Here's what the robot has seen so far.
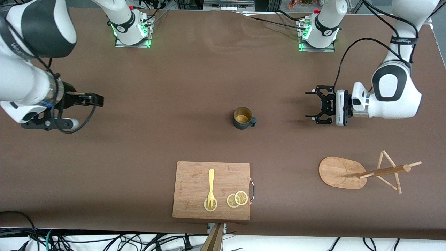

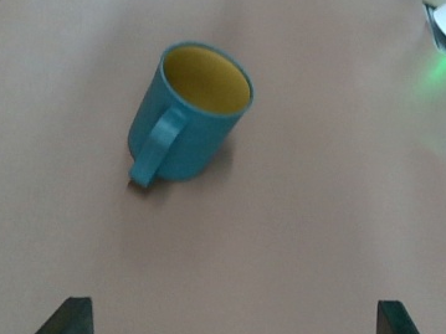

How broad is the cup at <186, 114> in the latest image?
7.4cm

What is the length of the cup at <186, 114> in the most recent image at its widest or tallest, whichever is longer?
12.1cm

